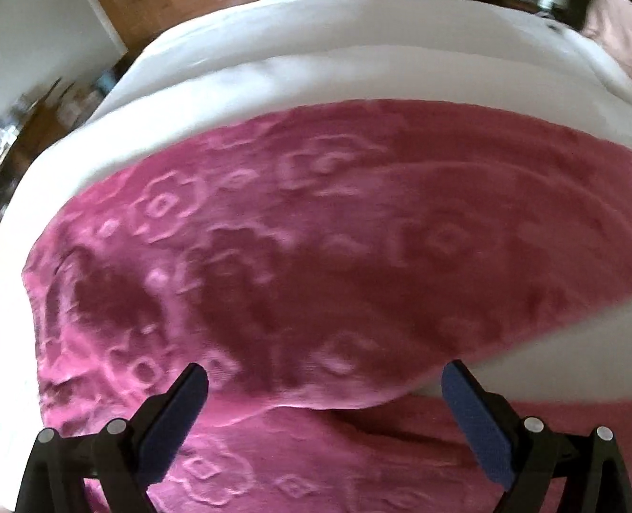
less depth (the spot at (132,194) vs the spot at (86,298)):
spot at (86,298)
the spot at (280,231) distance to camera (m):
0.223
depth to the spot at (320,262) (m):
0.204
camera range to the spot at (338,87) (m):
0.276
the spot at (482,244) ↔ the spot at (86,298) distance (m):
0.374
lens-to-spot at (511,233) distance (m):
0.202
real distance the spot at (132,194) to the spot at (511,233) (m):
0.371
the spot at (482,244) depth value (m):
0.202
